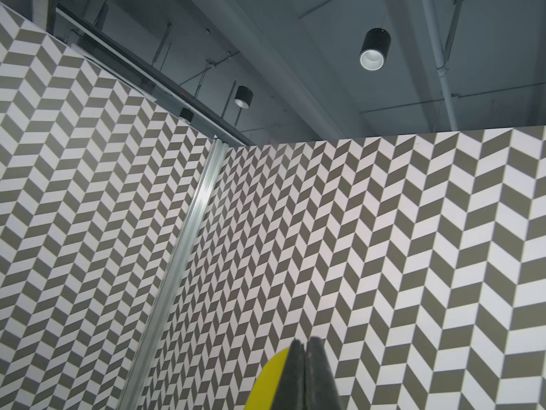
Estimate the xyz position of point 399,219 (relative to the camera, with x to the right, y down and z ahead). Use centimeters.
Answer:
(18.1, 1.9, 33.3)

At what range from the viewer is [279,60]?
2.18 metres

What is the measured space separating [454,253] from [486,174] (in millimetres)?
98

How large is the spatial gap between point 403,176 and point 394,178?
12mm

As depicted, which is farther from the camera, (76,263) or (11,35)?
(76,263)

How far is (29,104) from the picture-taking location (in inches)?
16.70

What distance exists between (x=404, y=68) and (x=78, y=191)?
268.8 cm

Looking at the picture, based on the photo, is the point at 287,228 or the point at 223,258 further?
the point at 223,258

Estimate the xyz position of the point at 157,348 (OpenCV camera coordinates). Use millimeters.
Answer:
(-296, 346, 626)

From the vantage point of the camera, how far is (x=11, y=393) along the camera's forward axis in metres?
0.46

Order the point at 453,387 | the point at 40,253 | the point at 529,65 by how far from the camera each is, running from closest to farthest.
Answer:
1. the point at 453,387
2. the point at 40,253
3. the point at 529,65

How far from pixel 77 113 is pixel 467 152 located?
641mm

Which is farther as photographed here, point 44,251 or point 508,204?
point 44,251

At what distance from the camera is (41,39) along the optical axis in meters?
0.42

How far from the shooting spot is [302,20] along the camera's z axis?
2.20 metres

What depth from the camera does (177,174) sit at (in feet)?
1.99

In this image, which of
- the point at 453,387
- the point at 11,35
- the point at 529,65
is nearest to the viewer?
the point at 453,387

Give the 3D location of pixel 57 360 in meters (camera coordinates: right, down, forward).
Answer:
(-0.436, 0.293, 0.501)

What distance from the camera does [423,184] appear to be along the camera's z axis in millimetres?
324

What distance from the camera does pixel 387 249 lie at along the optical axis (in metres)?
0.33

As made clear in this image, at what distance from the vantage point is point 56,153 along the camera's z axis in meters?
0.46

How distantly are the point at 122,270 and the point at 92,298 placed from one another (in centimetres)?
7.0

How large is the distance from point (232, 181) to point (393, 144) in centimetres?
38.4
